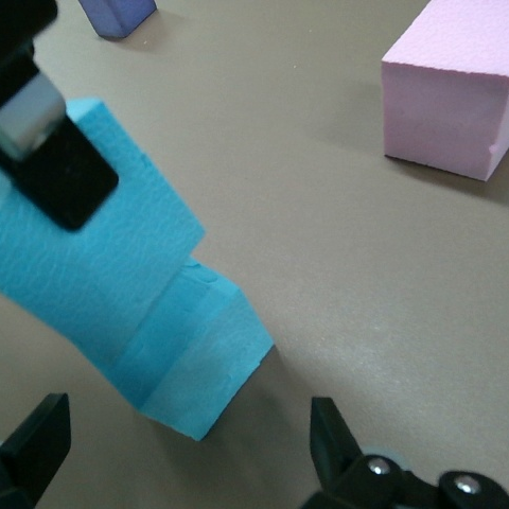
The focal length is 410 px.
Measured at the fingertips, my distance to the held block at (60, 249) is 86 millimetres.
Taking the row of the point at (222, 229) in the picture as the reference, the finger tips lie below it.
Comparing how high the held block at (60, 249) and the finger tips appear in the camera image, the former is higher.
